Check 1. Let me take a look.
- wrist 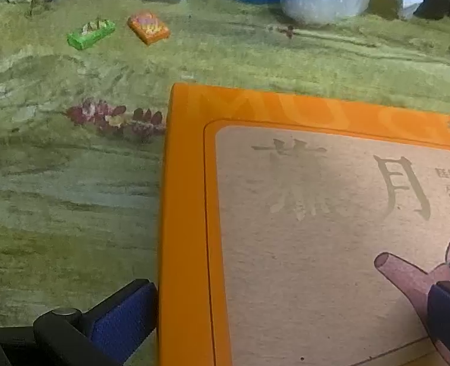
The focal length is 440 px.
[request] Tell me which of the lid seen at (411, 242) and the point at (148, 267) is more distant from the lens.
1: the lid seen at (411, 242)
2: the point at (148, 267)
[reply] 2: the point at (148, 267)
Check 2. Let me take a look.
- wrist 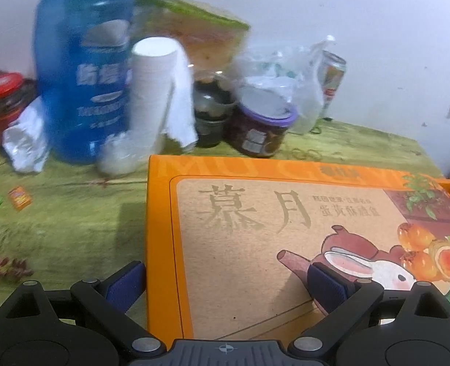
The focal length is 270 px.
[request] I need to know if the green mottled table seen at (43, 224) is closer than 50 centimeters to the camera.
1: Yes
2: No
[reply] 1: Yes
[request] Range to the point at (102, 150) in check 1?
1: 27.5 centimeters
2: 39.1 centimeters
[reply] 1: 27.5 centimeters
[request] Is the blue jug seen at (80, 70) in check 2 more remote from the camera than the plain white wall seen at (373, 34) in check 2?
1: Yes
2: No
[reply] 2: No
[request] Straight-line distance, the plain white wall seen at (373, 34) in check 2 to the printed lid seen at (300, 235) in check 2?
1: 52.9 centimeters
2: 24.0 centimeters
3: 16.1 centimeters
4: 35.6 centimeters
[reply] 1: 52.9 centimeters
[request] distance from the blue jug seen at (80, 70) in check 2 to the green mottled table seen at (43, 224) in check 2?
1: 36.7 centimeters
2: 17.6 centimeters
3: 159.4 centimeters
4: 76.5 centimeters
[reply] 2: 17.6 centimeters
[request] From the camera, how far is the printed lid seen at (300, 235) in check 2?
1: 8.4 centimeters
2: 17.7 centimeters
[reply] 2: 17.7 centimeters
